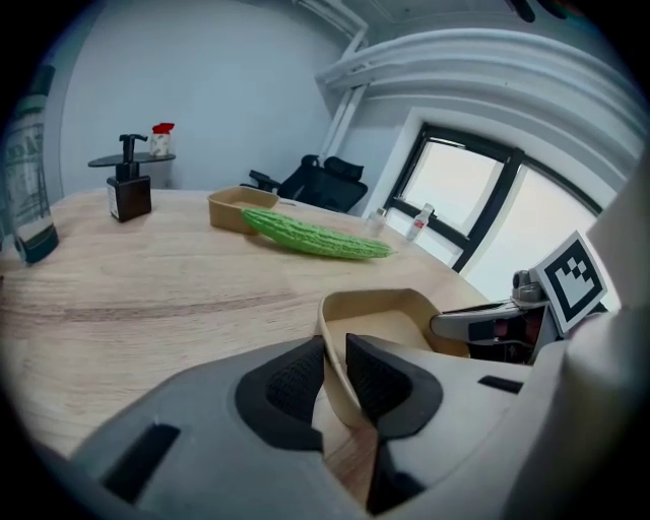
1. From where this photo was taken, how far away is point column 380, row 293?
15.3 cm
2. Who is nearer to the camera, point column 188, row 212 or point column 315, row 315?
point column 315, row 315
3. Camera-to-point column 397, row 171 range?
129.0 cm
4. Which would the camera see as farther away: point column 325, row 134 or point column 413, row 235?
point column 325, row 134
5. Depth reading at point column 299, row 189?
135.2 cm
